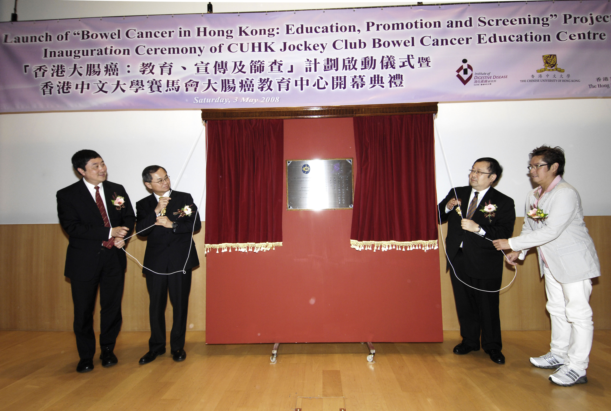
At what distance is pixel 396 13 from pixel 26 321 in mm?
5060

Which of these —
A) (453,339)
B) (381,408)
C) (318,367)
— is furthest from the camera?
(453,339)

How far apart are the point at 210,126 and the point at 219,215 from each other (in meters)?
0.83

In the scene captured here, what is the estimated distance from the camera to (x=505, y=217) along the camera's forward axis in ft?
8.95

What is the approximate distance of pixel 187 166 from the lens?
361 centimetres

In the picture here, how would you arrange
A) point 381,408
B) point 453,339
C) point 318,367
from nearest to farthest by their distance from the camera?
point 381,408 < point 318,367 < point 453,339

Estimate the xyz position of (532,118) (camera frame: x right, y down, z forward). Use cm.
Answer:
(241, -92, 349)

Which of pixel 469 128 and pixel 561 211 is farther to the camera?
pixel 469 128

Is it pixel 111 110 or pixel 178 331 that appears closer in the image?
pixel 178 331

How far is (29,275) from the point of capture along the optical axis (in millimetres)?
3600

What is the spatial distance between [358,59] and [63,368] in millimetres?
3752

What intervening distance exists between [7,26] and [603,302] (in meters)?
6.90

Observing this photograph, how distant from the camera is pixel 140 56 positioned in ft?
10.9

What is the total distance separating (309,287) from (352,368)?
2.47 feet

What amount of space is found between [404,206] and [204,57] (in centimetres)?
244

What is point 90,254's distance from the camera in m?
2.66

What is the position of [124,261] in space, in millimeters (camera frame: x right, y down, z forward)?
(-1584, 487, 2875)

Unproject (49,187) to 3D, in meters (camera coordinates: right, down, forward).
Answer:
(-2.85, -0.20, 3.67)

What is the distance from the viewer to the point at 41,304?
3.58m

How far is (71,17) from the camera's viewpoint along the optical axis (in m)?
3.68

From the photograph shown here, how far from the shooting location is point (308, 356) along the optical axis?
2.87 m

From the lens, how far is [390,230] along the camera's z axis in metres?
2.97

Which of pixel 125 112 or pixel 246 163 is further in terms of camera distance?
pixel 125 112
